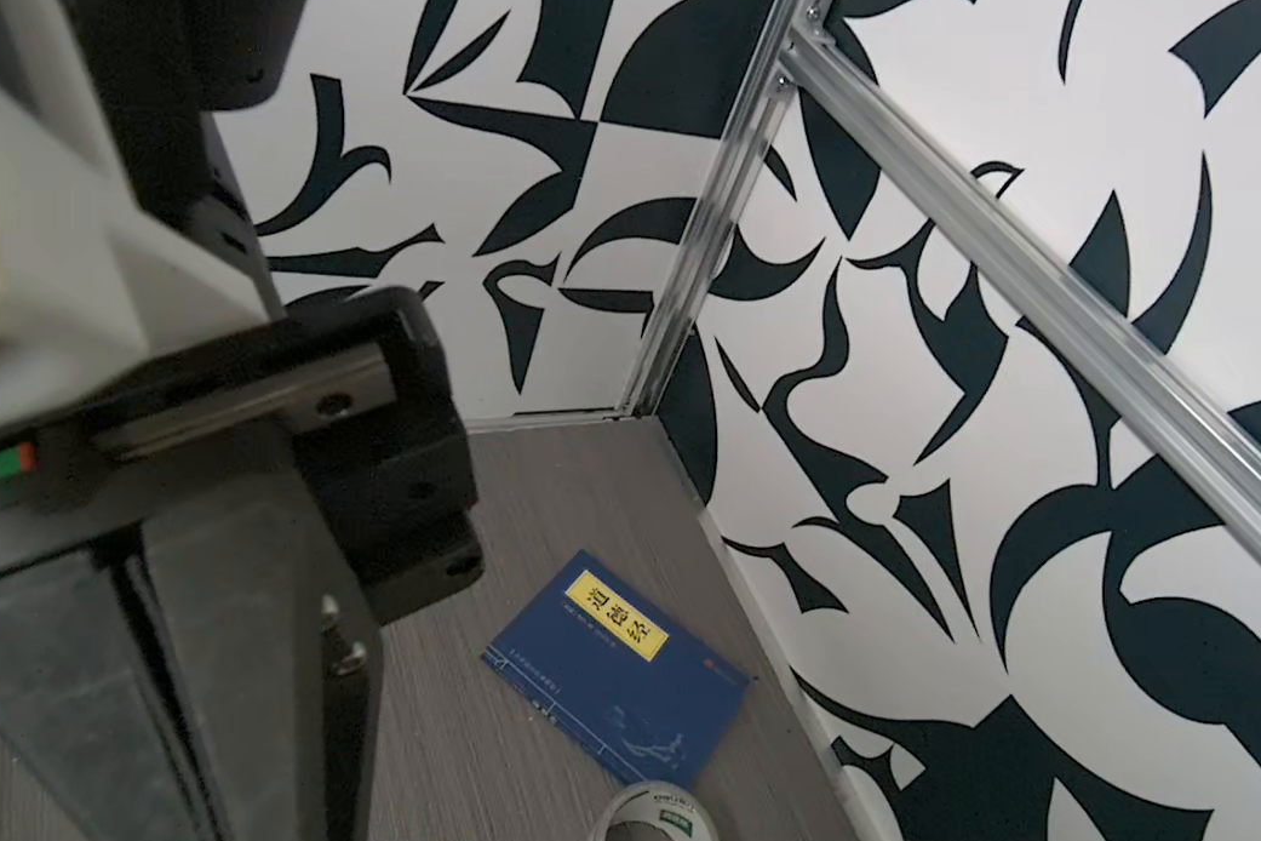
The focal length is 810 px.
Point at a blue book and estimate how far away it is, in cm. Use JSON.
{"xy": [624, 678], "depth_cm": 66.3}
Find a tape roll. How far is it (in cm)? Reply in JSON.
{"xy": [655, 804], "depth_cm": 58.5}
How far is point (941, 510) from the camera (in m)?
0.630
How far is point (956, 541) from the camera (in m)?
0.621
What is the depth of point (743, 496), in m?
0.838
